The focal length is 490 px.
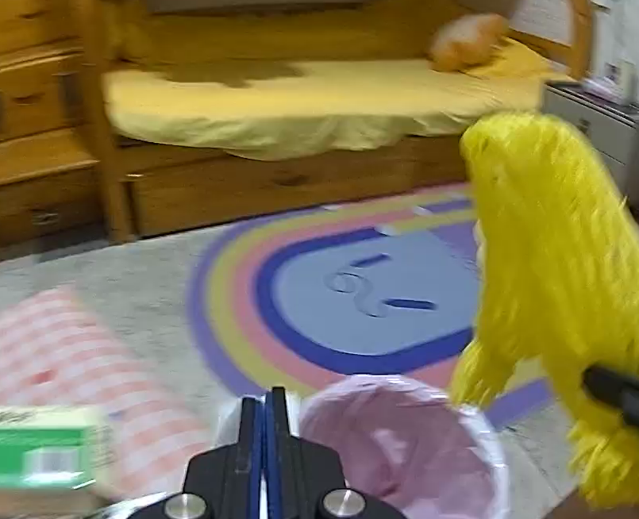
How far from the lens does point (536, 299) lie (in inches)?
6.85

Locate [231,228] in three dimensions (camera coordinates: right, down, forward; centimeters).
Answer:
(-26.2, -9.5, 144.6)

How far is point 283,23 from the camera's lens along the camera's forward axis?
233.6 centimetres

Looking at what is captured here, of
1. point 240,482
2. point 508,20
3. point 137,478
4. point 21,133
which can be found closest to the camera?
point 240,482

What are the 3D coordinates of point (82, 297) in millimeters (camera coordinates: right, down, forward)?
(-599, 93, 1140)

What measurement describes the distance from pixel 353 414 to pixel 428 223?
1.015m

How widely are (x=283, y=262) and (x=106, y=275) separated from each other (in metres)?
0.480

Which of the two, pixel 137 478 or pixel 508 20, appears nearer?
pixel 137 478

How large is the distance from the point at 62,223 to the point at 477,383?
1.443 m

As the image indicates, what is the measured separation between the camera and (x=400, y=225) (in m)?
1.492

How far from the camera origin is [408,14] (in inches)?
98.09

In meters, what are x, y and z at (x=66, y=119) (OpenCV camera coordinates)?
(-0.817, -0.478, 1.412)

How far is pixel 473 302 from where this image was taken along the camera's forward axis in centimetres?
118.1

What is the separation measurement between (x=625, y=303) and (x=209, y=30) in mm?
2369

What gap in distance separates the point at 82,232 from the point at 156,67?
0.826 m

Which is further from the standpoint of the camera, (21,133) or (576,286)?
(21,133)

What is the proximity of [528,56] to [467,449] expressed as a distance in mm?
1966

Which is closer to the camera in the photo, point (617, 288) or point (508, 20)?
point (617, 288)

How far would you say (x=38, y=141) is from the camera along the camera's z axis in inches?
52.84

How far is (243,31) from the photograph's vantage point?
2.187m

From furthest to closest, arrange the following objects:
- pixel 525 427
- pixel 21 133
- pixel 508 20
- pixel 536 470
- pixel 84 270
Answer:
pixel 508 20 → pixel 21 133 → pixel 84 270 → pixel 525 427 → pixel 536 470

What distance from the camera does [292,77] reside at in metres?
1.680

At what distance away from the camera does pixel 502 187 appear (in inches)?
6.48
